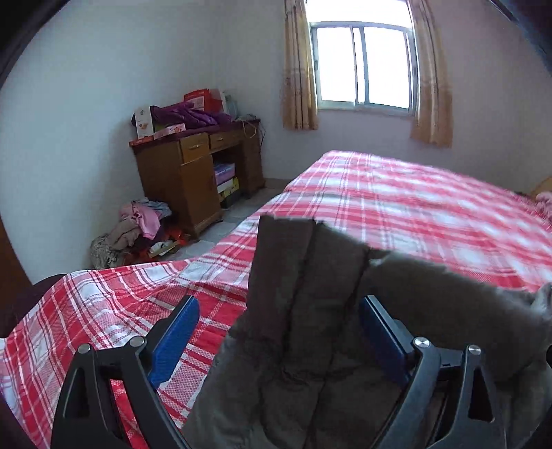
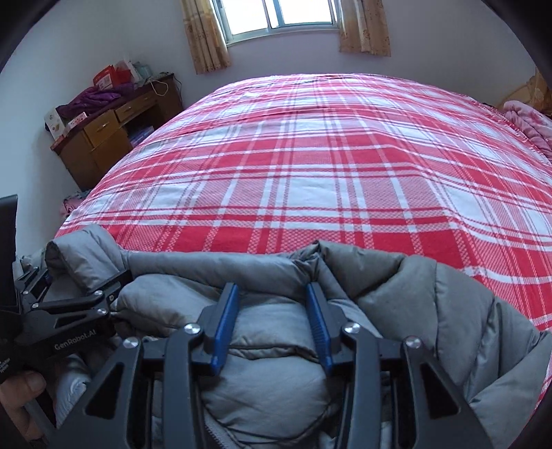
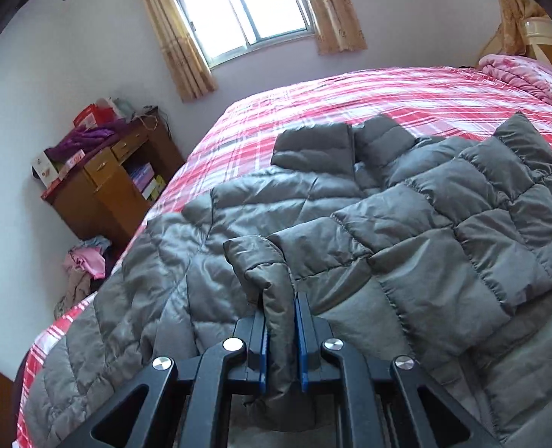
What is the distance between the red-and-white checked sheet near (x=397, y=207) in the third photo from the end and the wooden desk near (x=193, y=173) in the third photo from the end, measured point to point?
1259 mm
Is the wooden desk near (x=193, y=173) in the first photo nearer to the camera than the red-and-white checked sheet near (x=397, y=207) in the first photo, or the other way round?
The red-and-white checked sheet
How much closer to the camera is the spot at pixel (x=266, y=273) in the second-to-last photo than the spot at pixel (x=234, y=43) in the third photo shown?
1434 mm
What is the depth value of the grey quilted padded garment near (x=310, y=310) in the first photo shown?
119 mm
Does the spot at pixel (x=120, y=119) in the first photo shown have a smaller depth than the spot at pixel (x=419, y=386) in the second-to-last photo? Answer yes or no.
No
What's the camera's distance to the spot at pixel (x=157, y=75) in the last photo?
1589 mm
